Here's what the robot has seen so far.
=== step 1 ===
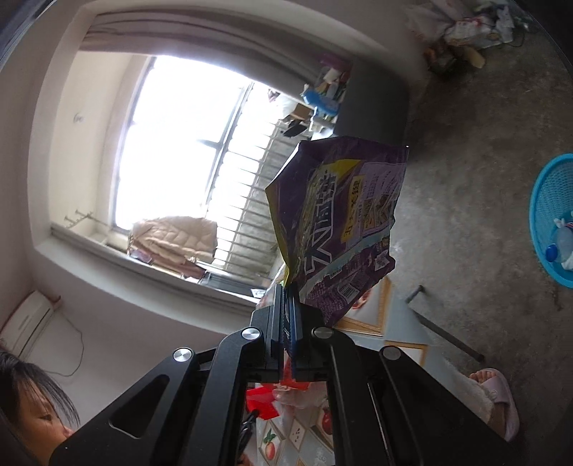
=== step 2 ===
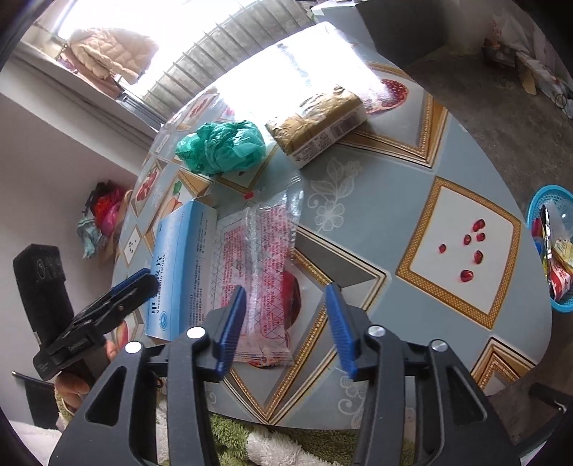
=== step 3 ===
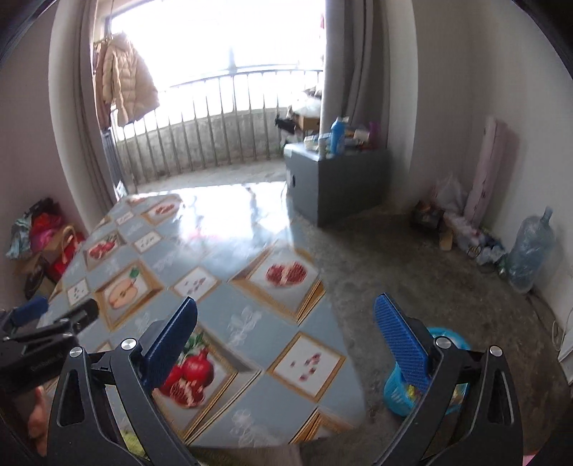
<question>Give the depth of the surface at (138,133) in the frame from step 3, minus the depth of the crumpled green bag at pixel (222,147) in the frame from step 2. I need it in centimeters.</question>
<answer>170 centimetres</answer>
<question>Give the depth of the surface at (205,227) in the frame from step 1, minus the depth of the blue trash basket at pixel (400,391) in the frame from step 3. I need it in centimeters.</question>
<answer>188 centimetres</answer>
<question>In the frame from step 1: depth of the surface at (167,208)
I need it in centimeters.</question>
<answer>248 centimetres</answer>
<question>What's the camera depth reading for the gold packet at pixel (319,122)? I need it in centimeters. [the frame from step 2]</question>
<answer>15 centimetres</answer>
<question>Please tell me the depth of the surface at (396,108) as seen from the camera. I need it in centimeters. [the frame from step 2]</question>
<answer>14 centimetres</answer>
